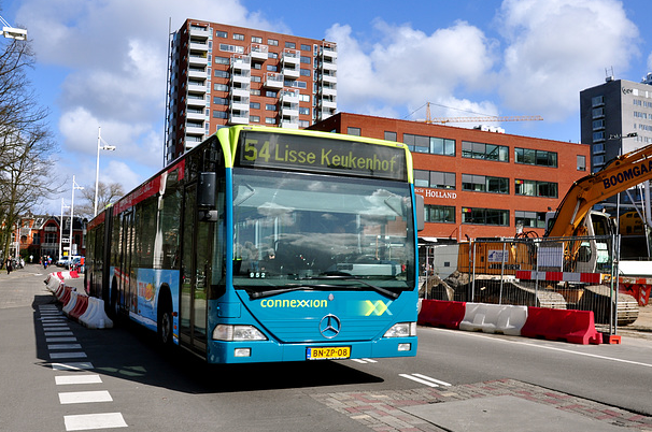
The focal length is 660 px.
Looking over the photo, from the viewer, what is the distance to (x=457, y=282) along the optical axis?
71.2 ft

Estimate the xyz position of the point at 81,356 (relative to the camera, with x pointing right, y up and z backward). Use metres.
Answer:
(-4.11, -2.36, -11.07)

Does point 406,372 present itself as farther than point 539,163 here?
No

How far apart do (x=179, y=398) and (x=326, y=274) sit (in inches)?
88.7

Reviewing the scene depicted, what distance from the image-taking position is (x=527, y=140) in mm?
64655

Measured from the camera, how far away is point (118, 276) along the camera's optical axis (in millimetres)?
16085

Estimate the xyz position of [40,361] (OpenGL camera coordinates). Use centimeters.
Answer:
(-452, -231, -1041)

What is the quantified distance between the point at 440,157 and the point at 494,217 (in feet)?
26.8

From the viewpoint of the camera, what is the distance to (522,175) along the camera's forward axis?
6411 cm

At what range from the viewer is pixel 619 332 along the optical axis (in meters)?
17.7

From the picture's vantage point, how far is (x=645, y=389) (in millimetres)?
8758

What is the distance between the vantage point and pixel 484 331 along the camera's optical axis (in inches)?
657

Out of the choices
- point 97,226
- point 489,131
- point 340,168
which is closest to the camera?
point 340,168

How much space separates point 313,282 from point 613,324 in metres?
11.9

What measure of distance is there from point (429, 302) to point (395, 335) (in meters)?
10.6

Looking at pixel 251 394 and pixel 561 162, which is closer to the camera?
pixel 251 394

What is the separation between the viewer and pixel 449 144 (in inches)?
2374

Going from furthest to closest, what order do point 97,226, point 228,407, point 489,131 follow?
point 489,131 → point 97,226 → point 228,407

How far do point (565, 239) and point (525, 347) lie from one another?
16.8 feet

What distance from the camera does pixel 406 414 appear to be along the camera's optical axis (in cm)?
684

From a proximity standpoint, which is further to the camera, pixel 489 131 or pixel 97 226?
pixel 489 131

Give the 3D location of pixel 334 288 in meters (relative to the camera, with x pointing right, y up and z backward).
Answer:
(0.10, -0.88, -8.01)

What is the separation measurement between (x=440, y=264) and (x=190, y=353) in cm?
1608
